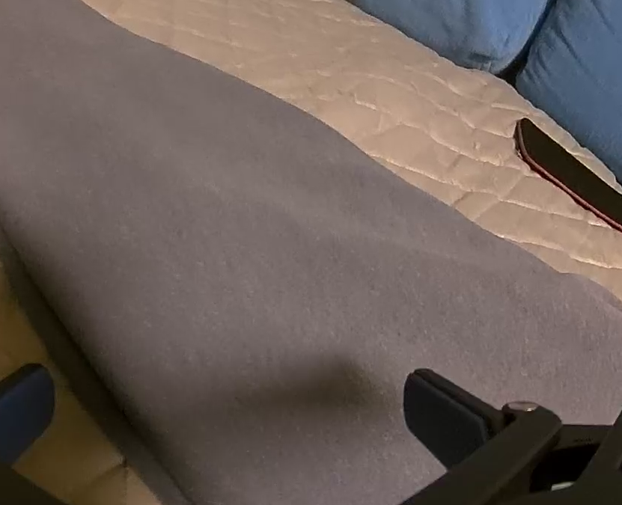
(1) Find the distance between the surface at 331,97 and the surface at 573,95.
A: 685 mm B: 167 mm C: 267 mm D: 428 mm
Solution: C
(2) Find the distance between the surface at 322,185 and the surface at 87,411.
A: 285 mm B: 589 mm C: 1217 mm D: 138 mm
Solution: D
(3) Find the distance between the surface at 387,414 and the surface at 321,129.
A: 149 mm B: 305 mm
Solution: A
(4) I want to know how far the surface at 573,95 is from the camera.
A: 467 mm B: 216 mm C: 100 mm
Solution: A
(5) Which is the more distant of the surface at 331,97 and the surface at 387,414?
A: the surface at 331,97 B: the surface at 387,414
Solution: A
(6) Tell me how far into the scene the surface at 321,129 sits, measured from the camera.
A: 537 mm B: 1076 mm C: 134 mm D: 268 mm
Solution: D
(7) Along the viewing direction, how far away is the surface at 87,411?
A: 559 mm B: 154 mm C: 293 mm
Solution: B
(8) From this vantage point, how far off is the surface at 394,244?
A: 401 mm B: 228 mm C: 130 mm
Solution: B
